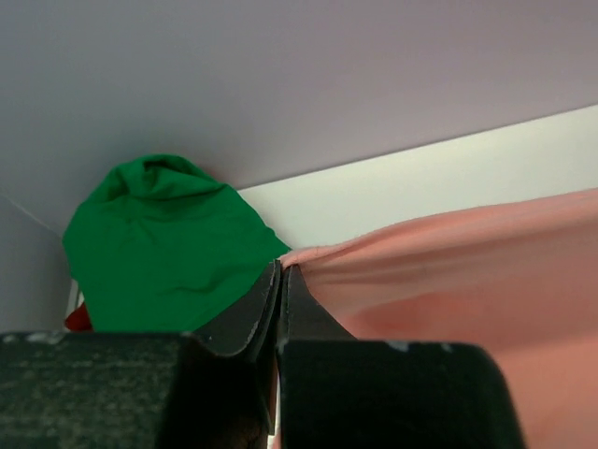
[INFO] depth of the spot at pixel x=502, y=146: 0.452 meters
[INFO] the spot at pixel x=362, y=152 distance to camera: 0.471 meters
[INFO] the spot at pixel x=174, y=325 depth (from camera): 0.348 meters
